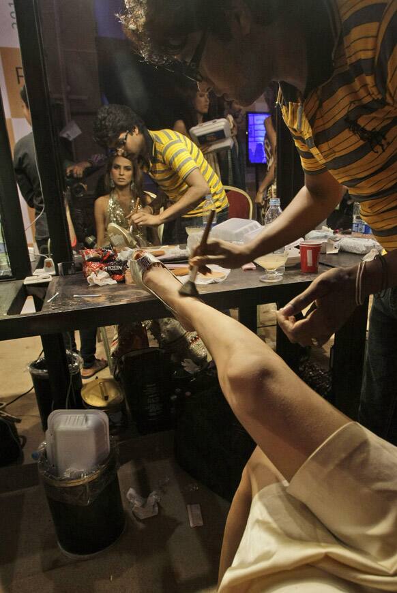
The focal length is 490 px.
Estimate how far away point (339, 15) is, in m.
0.84
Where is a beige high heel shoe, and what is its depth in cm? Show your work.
Location: (142, 267)
Edge pixels: (134, 251), (173, 314)
Apparent size = √((173 − 134)² + (314 − 251)²) = 74 px
Actual size ≈ 19.1 cm
Depth = focal length × actual size / apparent size = 490 × 19.1 / 74 = 126.5 cm
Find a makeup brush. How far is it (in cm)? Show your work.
Location: (193, 274)
Edge pixels: (186, 296), (213, 210)
Apparent size = √((213 − 186)² + (296 − 210)²) = 90 px
Actual size ≈ 19.6 cm
Depth = focal length × actual size / apparent size = 490 × 19.6 / 90 = 106.7 cm
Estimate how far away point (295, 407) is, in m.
0.68
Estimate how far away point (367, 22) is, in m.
0.81
